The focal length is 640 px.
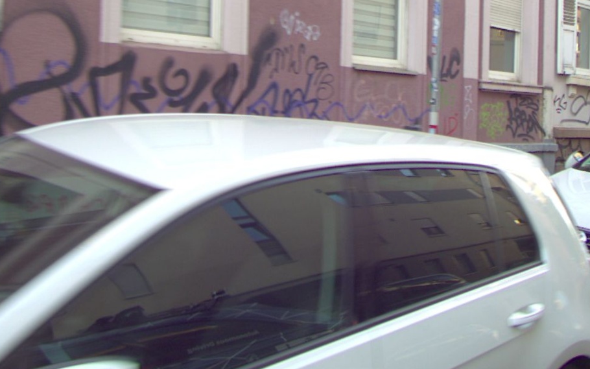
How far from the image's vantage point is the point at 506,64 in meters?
9.25

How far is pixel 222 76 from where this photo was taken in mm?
5958

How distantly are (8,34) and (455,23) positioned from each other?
17.8 feet

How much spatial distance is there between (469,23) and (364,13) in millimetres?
1662

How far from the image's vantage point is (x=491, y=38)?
911cm

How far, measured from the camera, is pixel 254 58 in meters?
6.12

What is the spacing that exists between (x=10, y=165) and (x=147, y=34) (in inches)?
154

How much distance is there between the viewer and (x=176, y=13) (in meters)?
5.87

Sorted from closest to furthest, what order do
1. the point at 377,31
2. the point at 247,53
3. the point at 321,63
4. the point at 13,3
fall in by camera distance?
the point at 13,3
the point at 247,53
the point at 321,63
the point at 377,31

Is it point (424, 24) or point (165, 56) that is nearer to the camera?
point (165, 56)

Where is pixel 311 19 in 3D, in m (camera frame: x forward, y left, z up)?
(6.52, -0.17, 1.64)

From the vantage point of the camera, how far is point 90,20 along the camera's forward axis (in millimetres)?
5070

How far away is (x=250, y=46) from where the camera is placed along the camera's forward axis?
610cm

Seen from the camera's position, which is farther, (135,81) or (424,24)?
(424,24)

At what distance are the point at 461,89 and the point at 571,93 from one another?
2.98m

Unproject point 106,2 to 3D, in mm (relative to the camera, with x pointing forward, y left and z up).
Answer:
(5148, 1538, 1426)

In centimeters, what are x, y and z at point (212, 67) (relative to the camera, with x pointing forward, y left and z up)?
(587, 76, 104)

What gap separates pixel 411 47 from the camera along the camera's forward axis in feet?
24.6

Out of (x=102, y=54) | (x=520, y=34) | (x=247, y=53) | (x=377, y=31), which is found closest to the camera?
(x=102, y=54)

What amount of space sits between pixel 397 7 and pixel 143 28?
137 inches

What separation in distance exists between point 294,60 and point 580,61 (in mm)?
6995

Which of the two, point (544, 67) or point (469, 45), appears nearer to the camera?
point (469, 45)

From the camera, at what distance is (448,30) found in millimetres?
7945
